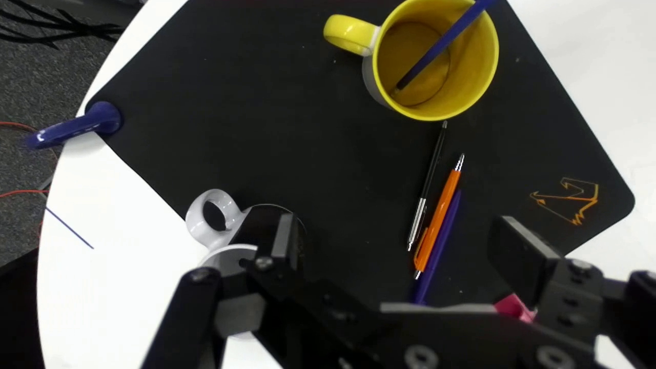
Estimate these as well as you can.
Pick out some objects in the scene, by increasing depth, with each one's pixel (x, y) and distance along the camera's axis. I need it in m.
blue pen: [455, 31], 0.232 m
yellow mug: [454, 81], 0.290 m
white mug: [225, 256], 0.328 m
dark blue plastic object: [103, 117], 0.334 m
black desk mat: [250, 102], 0.337 m
black pen: [420, 211], 0.352 m
purple pen: [444, 231], 0.358 m
orange pen: [423, 253], 0.363 m
pink object: [511, 305], 0.376 m

